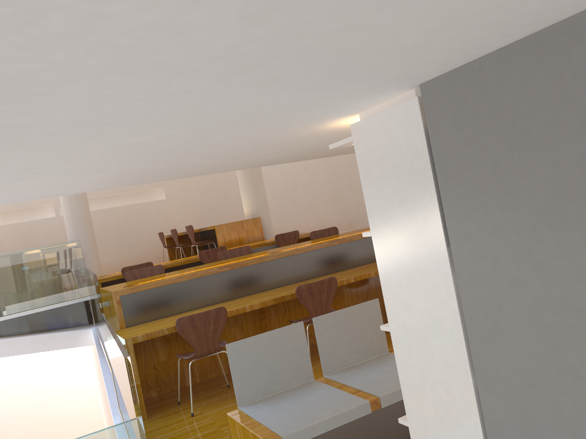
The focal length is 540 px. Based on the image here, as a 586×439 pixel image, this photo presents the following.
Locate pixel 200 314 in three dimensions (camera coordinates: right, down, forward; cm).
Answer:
(-66, 68, 383)

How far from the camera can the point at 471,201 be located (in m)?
1.39

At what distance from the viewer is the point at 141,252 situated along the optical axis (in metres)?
11.1

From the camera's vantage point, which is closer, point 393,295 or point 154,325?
point 393,295

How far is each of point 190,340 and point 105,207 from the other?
26.3ft

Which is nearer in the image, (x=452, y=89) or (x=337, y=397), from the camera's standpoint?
(x=452, y=89)

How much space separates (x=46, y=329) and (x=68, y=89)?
7.03m

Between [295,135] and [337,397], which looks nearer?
[295,135]

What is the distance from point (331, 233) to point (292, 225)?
16.8 feet

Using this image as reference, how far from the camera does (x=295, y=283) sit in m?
5.08

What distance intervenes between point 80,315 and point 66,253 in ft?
2.98

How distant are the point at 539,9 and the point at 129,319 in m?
4.03

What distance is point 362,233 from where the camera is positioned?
6.08 feet

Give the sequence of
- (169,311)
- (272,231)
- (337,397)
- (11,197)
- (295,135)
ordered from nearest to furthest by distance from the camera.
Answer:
(295,135) < (11,197) < (337,397) < (169,311) < (272,231)

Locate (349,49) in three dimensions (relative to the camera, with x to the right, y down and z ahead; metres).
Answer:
(0.11, -0.32, 1.01)

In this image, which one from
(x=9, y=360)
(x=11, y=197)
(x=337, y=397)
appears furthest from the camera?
(x=9, y=360)

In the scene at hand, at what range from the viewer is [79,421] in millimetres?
10376

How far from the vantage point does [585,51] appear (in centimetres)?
106

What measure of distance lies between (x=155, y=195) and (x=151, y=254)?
129cm

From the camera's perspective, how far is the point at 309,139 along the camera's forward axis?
2215 millimetres

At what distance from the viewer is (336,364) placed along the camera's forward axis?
3.03 m

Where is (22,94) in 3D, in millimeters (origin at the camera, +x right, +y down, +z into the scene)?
(-450, -209, 892)

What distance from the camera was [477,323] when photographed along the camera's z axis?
1.45 m
